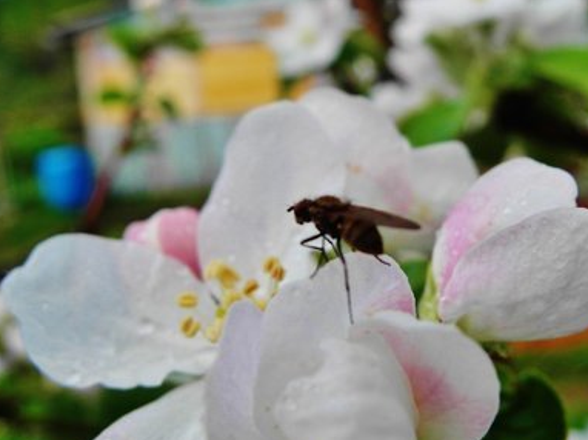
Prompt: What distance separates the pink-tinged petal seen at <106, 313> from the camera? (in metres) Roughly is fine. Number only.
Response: 0.12

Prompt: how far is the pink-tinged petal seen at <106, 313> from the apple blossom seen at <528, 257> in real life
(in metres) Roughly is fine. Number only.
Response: 0.04

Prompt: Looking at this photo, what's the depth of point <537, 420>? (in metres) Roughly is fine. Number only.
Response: 0.12

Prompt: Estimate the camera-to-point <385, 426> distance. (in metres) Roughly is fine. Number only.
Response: 0.10

